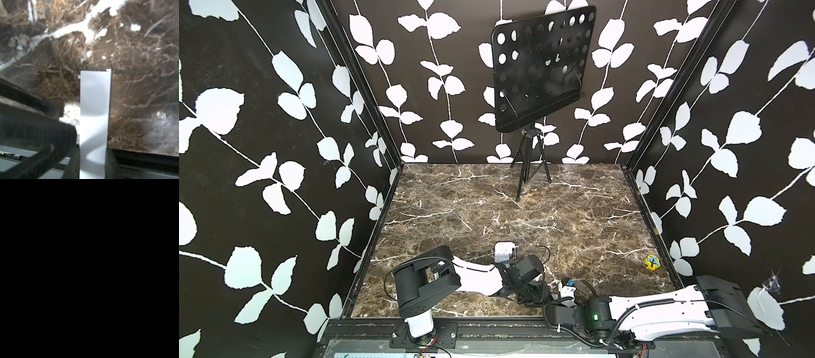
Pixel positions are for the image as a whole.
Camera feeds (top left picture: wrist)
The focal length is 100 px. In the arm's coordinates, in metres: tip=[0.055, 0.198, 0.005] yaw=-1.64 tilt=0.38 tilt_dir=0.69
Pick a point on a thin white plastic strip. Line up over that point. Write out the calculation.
Thin white plastic strip: at (95, 101)
Spot straight below the gripper: (92, 150)
Offset right in the picture ≈ 0.002 m
Offset up in the picture ≈ 0.044 m
Picture right, in the arm's axes = (cos(yaw), sin(yaw)) = (cos(-1.64), sin(-1.64)) = (-0.069, -0.998)
Picture up, in the arm's axes = (-sin(yaw), cos(yaw)) = (0.998, -0.069)
Move = offset right × picture right + offset up × picture up = 0.002 × (-0.069, -0.998) + 0.044 × (0.998, -0.069) = (0.044, -0.005) m
Goal = tip + move = (0.055, 0.198) + (0.044, -0.005) = (0.099, 0.193) m
Distance to move = √(0.044² + (-0.005)²) = 0.044 m
Lined up to begin with (within 0.02 m)? 0.044 ≥ 0.02, so no
